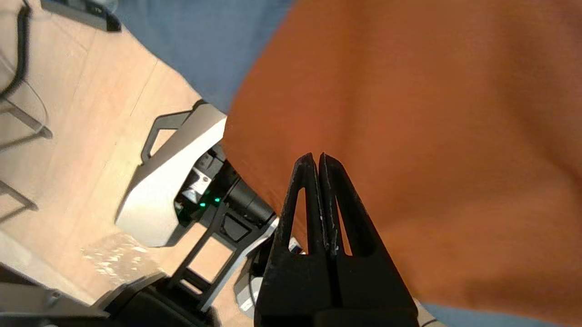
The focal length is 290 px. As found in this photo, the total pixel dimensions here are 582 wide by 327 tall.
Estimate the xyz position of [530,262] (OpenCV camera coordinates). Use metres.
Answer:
(0.111, 0.046, 0.135)

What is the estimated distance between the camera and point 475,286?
0.153m

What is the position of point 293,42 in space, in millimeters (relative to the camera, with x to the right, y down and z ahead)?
(0, -63, 151)

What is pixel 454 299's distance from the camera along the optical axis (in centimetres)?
16.3

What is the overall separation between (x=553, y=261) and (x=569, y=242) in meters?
0.012

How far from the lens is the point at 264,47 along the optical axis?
16.5 cm

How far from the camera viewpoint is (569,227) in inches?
4.91

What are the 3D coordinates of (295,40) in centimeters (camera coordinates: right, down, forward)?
(0.2, -6.4, 15.0)

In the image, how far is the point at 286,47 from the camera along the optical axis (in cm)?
15.4

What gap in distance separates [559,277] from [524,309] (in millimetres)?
25

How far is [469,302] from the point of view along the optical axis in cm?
15.7

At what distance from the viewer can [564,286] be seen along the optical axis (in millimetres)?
130

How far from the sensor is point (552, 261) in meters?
0.130

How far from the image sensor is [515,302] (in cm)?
14.4
